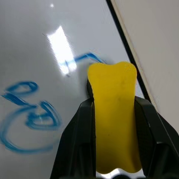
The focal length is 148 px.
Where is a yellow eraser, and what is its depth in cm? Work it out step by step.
Pixel: (114, 112)
Edges: (111, 64), (116, 167)
Apparent size = √((116 - 111)² + (167 - 64)²) = 103 px
Physical size ≈ 6.0 cm
Depth = focal length · physical size / apparent size = 148 · 6.0 / 103 = 8.6 cm
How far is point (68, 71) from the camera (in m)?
0.11
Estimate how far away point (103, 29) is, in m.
0.12
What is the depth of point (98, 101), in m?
0.09
